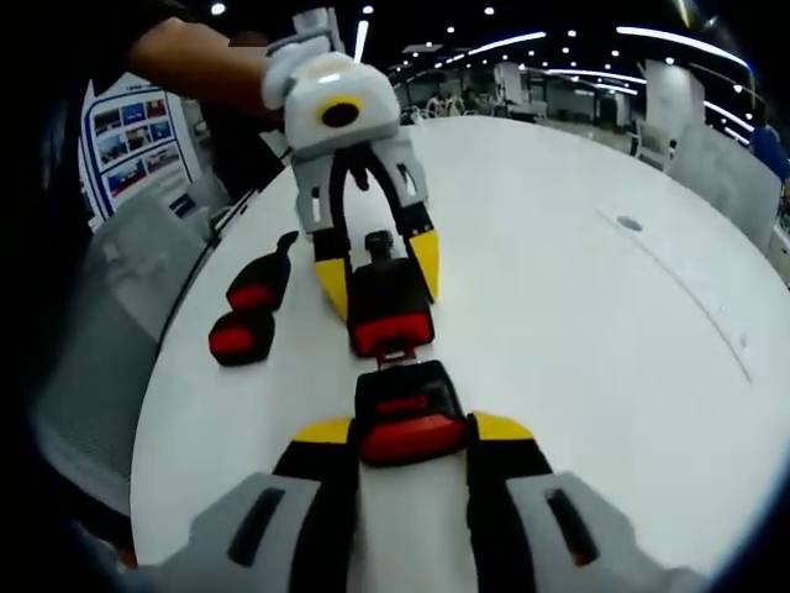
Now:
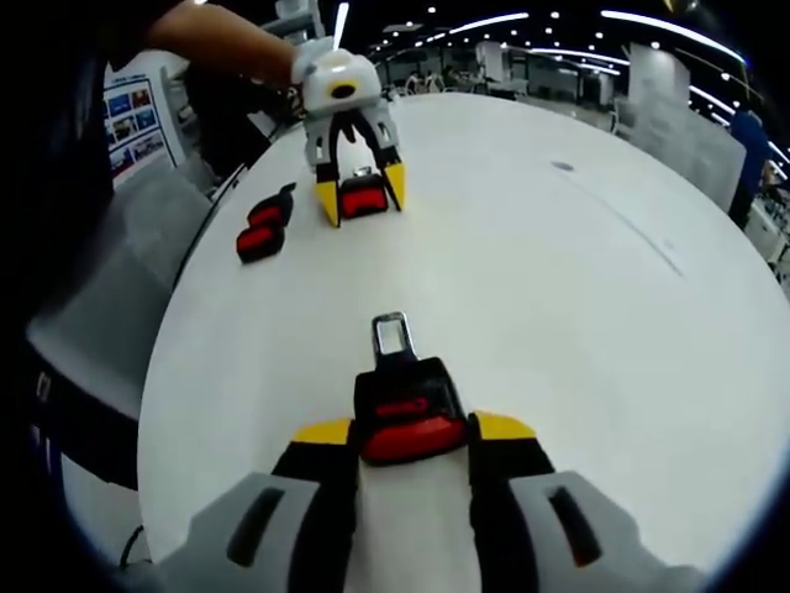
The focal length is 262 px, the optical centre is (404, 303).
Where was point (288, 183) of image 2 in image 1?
[289, 231]
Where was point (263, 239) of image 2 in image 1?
[242, 346]
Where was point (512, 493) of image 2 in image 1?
on the gripper
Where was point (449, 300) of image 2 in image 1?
hidden
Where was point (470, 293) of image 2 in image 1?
hidden
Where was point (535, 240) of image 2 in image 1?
[621, 372]
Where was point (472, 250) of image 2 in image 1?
[545, 401]
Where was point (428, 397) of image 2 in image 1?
on the gripper
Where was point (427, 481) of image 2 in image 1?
moved
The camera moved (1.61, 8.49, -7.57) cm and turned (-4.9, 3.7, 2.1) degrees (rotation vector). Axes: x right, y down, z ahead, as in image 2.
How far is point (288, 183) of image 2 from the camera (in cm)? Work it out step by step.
In image 1: (289, 231)
Lens distortion: too large to triangulate
Depth by eye: about 39.7 cm
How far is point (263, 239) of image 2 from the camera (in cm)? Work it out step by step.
In image 1: (242, 346)
Lens distortion: too large to triangulate
Depth by eye: about 23.3 cm
